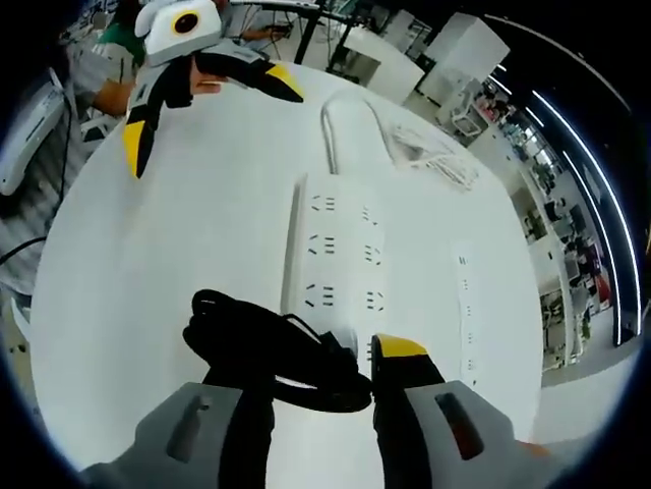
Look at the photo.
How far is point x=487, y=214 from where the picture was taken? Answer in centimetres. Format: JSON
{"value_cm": 43.7}
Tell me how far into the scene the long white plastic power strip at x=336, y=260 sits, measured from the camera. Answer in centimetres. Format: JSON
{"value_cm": 18.6}
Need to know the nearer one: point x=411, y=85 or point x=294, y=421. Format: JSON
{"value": "point x=294, y=421"}
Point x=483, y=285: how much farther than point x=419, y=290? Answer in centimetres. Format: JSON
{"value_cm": 6.3}
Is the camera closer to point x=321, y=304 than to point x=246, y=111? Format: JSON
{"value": true}
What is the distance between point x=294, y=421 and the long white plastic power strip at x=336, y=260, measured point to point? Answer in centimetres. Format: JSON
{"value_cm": 15.3}
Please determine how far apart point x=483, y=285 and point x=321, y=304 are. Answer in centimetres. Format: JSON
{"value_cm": 32.6}
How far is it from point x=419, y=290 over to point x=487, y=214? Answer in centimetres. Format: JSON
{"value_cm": 38.5}
